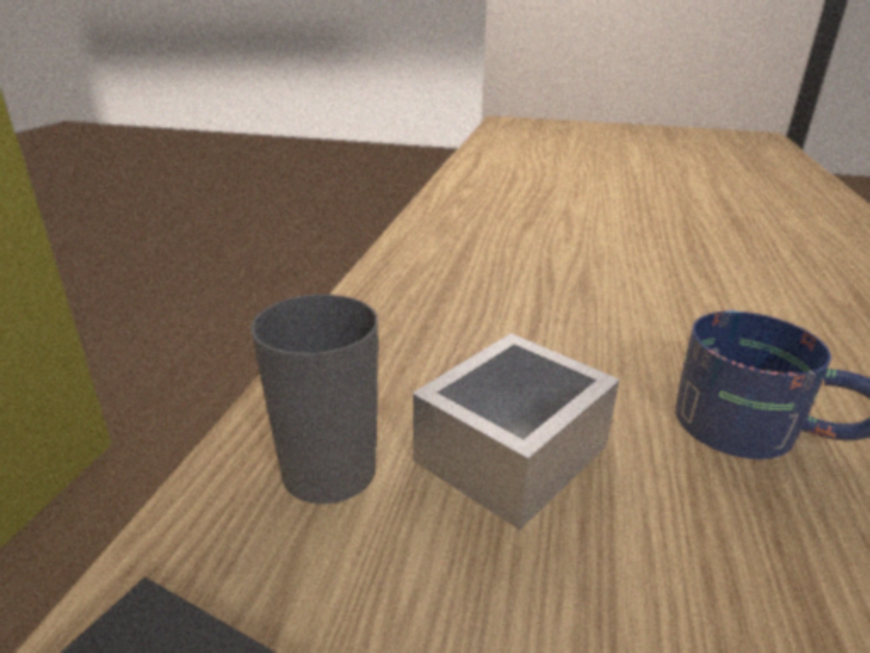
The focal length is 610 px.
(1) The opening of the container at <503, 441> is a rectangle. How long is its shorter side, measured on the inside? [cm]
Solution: 5.6 cm
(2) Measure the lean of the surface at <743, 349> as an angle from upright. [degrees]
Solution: 1 degree
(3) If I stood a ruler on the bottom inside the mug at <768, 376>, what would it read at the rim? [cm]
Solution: 5.7 cm
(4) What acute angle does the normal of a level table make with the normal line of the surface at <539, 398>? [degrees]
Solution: 89 degrees
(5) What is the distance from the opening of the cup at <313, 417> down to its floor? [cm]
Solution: 9.1 cm
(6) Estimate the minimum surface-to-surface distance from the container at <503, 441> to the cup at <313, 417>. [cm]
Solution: 1.8 cm
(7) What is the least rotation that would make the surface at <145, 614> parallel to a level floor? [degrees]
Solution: 0 degrees
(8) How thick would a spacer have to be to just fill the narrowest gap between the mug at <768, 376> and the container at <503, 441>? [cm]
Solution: 5.2 cm
